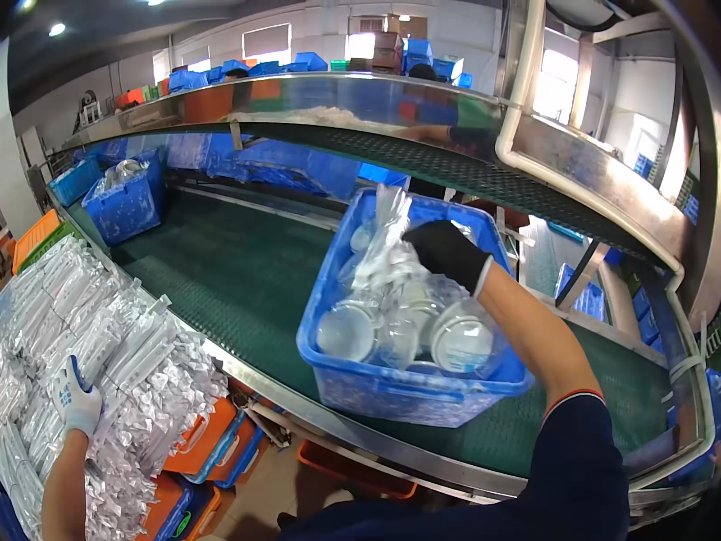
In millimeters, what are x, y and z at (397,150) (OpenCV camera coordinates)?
(83, -265, 565)

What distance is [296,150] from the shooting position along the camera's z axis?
0.899m

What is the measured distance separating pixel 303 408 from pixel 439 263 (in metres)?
0.412

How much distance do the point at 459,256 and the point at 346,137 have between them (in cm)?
40.2

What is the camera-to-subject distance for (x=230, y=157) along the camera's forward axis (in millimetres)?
1165

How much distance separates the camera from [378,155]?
53.3 centimetres

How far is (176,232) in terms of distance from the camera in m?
1.063

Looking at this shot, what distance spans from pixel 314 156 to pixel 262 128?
35.4 cm

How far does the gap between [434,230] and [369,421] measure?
43.1cm

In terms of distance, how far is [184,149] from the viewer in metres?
1.205

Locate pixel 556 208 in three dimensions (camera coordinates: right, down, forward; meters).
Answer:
(0.396, -0.129, 0.442)

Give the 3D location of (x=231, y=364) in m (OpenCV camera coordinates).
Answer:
(-0.334, 0.241, 0.630)

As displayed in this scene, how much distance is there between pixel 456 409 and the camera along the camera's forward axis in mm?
436

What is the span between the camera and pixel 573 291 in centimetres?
76.4

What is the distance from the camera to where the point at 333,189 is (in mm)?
1158

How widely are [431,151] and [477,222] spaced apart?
26.9 centimetres

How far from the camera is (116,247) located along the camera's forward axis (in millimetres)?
967
